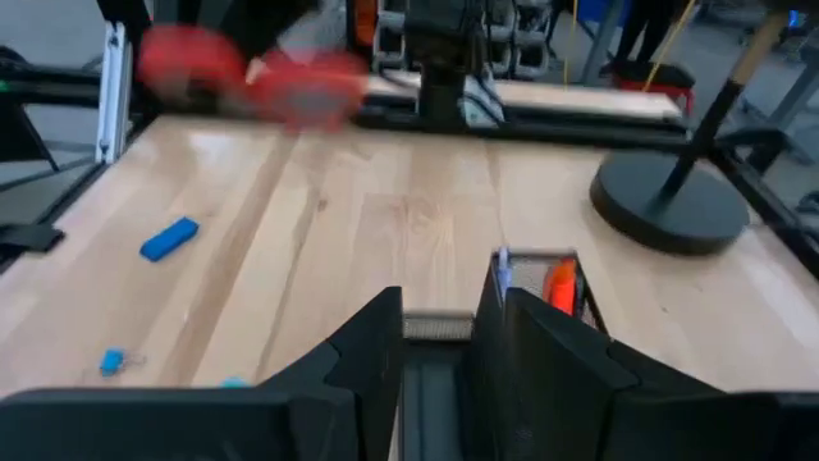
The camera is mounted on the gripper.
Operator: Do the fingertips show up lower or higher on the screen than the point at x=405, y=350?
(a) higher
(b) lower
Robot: a
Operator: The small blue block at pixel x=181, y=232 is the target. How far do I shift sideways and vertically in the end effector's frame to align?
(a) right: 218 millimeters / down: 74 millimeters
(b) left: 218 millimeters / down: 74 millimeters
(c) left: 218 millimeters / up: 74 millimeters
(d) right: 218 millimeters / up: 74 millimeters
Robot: b
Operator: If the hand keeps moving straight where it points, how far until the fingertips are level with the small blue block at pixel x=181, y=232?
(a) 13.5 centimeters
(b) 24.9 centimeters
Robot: b
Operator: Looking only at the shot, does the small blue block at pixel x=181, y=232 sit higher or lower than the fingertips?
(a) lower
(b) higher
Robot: b
